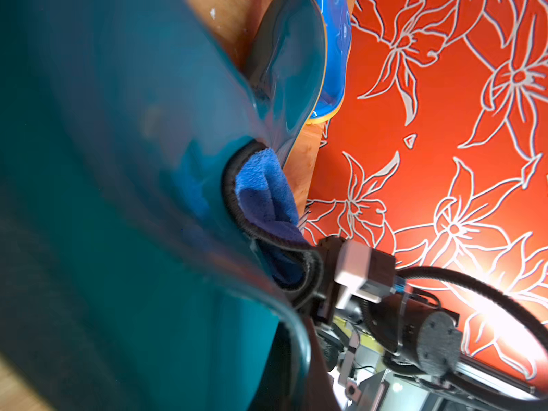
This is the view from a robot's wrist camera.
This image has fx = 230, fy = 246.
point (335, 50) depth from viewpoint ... 35.4 cm
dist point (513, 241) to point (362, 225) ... 40.8 cm
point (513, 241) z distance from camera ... 58.8 cm
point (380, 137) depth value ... 68.6 cm
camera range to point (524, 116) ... 52.8 cm
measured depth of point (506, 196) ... 57.6 cm
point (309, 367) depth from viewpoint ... 6.9 cm
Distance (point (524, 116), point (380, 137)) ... 34.8 cm
